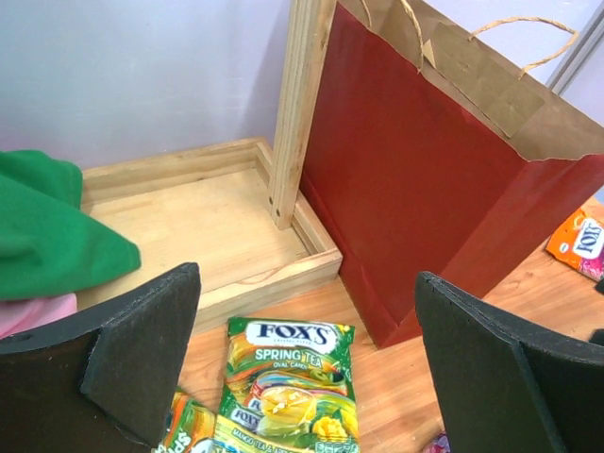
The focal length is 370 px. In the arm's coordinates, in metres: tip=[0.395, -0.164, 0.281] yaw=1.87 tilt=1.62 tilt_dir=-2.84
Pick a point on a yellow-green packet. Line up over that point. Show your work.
Yellow-green packet: pixel (288, 377)
Where the gripper would land: (269, 433)
Offset right in the image ~ 0.013 m
Offset up in the image ~ 0.046 m
Image right, in the arm's axes = (cos(yaw), sin(yaw)) = (cos(1.87), sin(1.87)) = (-0.295, 0.956)
Image up, in the arm's axes = (-sin(yaw), cos(yaw)) = (-0.956, -0.295)
Move = offset right * image right + offset up * image up = 0.013 * (-0.295, 0.956) + 0.046 * (-0.956, -0.295) = (-0.048, -0.001) m
New position = tip + move = (0.395, -0.164) + (-0.048, -0.001) = (0.347, -0.165) m
Length of the move = sqrt((-0.048)**2 + (-0.001)**2) = 0.048 m
Lined up to begin with (within 0.02 m)? 0.048 >= 0.02, so no
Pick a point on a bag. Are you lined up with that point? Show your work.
Bag: pixel (425, 179)
Where the gripper would land: (269, 433)
Offset right in the image ~ 0.098 m
Offset up in the image ~ 0.139 m
Image right, in the arm's axes = (cos(yaw), sin(yaw)) = (cos(1.87), sin(1.87)) = (-0.295, 0.956)
Image up, in the arm's axes = (-sin(yaw), cos(yaw)) = (-0.956, -0.295)
Move = offset right * image right + offset up * image up = 0.098 * (-0.295, 0.956) + 0.139 * (-0.956, -0.295) = (-0.162, 0.053) m
New position = tip + move = (0.395, -0.164) + (-0.162, 0.053) = (0.233, -0.111) m
Length of the move = sqrt((-0.162)**2 + 0.053**2) = 0.170 m
Lined up (within 0.02 m)? 0.170 >= 0.02, so no
